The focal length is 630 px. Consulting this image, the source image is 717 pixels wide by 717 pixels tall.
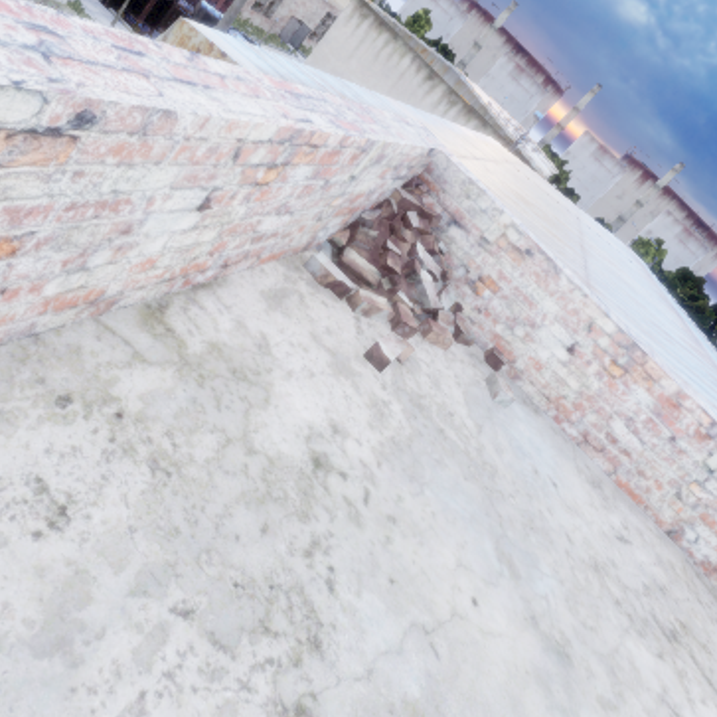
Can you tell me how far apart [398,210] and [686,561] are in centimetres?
313

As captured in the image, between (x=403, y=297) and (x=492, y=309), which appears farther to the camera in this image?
(x=492, y=309)

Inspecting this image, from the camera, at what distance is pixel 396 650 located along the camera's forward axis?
76.4 inches

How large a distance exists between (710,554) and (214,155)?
4377mm

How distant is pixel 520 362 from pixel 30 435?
3493 millimetres

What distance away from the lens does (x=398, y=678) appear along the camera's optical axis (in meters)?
1.87

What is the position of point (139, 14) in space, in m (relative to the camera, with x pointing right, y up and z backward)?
(-10.62, 16.82, -30.05)

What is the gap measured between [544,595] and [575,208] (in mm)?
20746

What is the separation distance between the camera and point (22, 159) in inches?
45.7

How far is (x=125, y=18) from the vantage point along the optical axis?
29909 mm

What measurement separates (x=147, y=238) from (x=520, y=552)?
6.84 ft

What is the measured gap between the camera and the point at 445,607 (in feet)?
7.35

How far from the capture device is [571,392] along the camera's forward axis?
4419mm

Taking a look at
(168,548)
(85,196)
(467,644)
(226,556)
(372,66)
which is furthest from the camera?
(372,66)

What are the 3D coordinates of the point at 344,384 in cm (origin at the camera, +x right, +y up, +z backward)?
(-5, -10, -282)

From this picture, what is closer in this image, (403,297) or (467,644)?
(467,644)

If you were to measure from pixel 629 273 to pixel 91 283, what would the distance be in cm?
1332

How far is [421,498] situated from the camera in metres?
2.61

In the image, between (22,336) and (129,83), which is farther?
(22,336)

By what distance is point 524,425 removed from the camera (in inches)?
159

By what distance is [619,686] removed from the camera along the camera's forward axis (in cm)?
267

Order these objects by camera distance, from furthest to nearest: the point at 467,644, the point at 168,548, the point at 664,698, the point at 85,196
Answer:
1. the point at 664,698
2. the point at 467,644
3. the point at 168,548
4. the point at 85,196

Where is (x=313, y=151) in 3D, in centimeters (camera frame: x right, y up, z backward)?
(-16, 78, -230)
